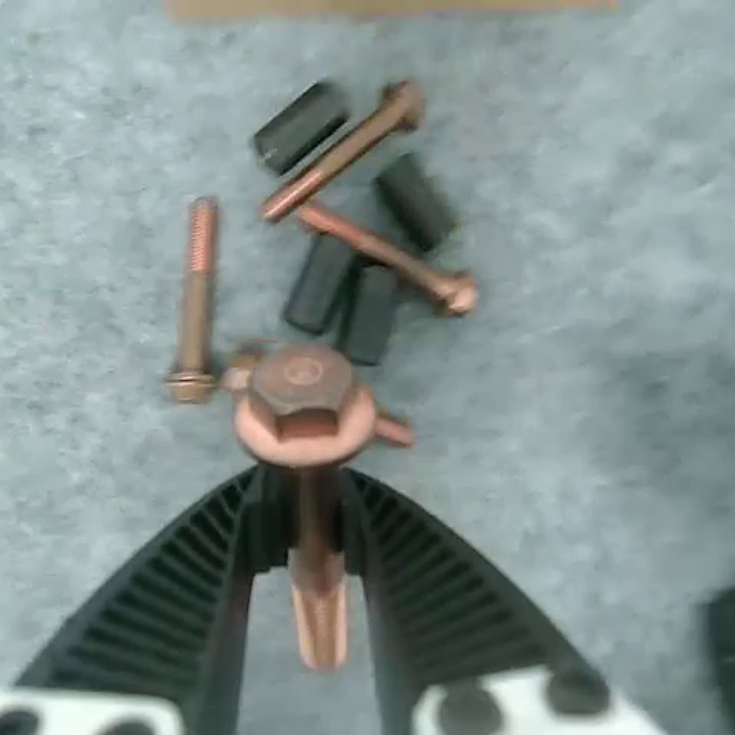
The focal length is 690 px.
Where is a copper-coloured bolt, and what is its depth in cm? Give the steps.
Location: (400, 111)
Edges: (288, 213), (419, 89)
Size in the image = √((419 - 288)² + (213 - 89)²) = 180 px
Physical size ≈ 6.8 cm
Distance = focal length · physical size / size in the image = 690 · 6.8 / 180 = 26.1 cm
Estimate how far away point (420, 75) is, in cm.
27.8
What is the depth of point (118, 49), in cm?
26.0
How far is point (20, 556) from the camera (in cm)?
24.3
